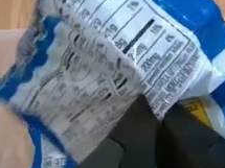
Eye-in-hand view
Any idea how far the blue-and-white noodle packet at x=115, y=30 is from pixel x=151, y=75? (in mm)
About 18mm.
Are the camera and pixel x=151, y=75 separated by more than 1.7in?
yes
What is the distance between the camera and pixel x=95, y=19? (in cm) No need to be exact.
About 11cm.
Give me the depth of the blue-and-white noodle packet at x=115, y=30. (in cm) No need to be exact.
The depth is 10cm.
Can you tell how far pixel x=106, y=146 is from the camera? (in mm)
It's about 72mm away.
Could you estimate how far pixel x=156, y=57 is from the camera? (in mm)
Estimated at 99mm.
